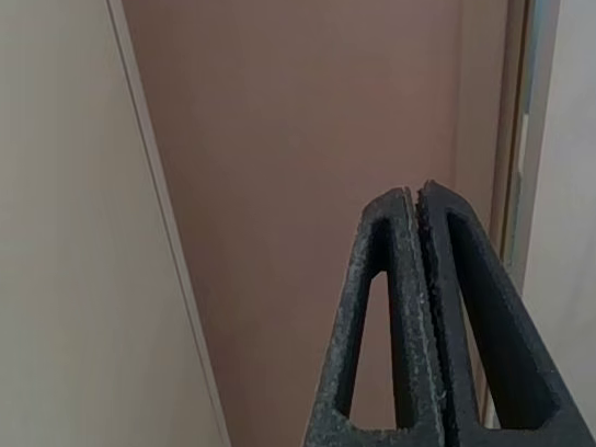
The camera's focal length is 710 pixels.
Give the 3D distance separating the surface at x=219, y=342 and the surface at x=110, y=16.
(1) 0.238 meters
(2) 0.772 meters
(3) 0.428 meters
3
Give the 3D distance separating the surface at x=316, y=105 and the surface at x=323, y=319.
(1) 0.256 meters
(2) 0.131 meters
1
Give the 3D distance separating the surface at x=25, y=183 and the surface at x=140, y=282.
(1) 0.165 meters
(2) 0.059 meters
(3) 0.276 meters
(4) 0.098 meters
1
